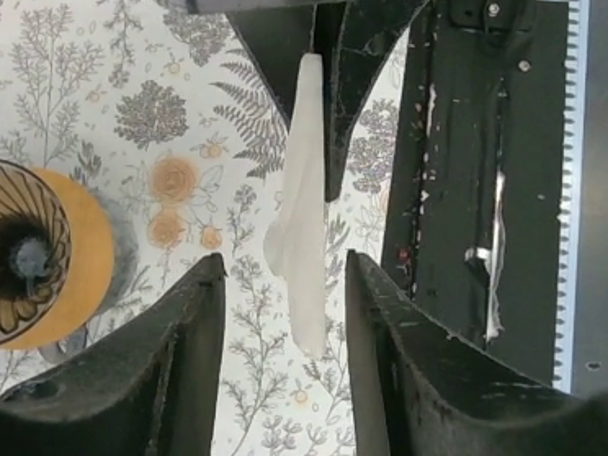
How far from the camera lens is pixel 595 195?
52.1 centimetres

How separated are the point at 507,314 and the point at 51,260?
340mm

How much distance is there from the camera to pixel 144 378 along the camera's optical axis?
79mm

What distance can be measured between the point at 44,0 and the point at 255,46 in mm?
474

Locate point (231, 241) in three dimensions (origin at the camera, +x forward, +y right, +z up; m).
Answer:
(0.523, -0.059, -0.010)

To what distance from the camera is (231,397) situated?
20.13 inches

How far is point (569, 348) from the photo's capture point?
1.670 ft

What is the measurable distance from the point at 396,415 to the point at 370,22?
0.330 feet

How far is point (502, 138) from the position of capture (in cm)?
52.5

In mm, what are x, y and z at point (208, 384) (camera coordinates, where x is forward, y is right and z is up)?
(120, -18, -29)

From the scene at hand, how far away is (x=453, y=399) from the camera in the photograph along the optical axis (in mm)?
69

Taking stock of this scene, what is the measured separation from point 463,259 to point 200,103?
0.25 metres

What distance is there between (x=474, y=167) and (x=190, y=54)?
0.843 ft

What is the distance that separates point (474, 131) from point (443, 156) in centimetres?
3.3

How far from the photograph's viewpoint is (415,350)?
0.296ft

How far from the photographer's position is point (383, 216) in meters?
0.52

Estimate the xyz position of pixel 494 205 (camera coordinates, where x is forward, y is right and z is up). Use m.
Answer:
(0.520, 0.154, 0.019)

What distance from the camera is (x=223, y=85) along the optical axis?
1.760 ft
